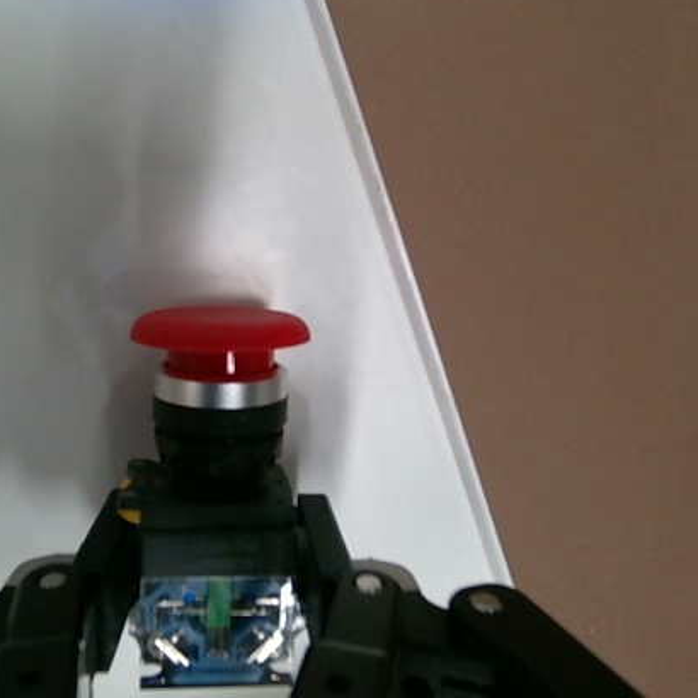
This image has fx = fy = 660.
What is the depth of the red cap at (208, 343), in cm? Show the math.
Real size ≈ 3.3 cm
Edges: (143, 343), (297, 343)
Size in pixels = 297 - 143 = 154 px
Depth = focal length · real size / size in pixels = 660 · 3.3 / 154 = 14.1 cm
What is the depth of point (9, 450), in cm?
16.0
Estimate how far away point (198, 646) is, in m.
0.14
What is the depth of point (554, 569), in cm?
19.4
